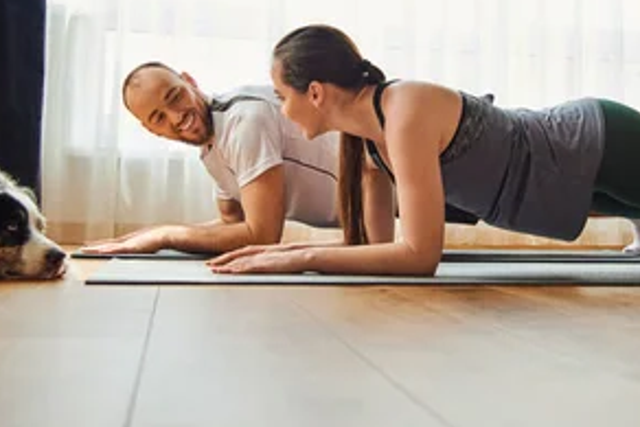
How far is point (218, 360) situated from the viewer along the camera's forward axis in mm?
873

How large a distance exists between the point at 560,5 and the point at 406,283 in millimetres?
2706

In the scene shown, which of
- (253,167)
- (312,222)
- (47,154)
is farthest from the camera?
(47,154)

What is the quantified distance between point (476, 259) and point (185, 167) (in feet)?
4.78

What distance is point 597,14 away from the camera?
409cm

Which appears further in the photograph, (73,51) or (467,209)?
(73,51)

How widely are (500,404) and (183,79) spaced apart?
1973 mm

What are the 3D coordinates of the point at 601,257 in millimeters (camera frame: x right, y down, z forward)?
(866, 135, 2826)

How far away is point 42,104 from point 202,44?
658mm

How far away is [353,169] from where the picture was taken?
220 centimetres

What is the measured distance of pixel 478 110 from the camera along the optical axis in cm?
189

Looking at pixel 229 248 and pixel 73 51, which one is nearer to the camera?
pixel 229 248

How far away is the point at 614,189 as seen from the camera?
1897mm

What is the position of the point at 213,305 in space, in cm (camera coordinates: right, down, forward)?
(-15, 13, 137)

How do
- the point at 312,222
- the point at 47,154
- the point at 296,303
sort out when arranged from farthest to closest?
the point at 47,154 → the point at 312,222 → the point at 296,303

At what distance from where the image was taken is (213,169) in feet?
8.58

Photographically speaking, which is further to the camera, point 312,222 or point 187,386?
point 312,222

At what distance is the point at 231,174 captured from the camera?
102 inches

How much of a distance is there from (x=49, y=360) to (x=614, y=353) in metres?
0.54

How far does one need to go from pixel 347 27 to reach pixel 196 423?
3329mm

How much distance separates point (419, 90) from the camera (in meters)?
1.80

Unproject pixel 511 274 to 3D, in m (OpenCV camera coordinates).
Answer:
(0.41, 0.13, 1.99)

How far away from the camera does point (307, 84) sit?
73.7 inches
